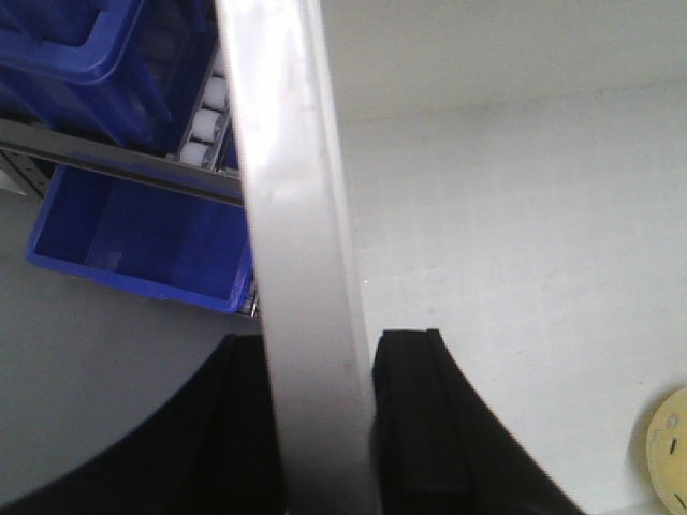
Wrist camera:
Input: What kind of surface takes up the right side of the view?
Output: A plain, pale white-grey flat surface
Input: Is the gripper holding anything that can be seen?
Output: Nothing that can be seen
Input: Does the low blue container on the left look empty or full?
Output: It looks empty
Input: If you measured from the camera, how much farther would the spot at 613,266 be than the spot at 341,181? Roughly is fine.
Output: 24 cm
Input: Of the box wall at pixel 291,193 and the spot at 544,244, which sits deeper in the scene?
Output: the spot at 544,244
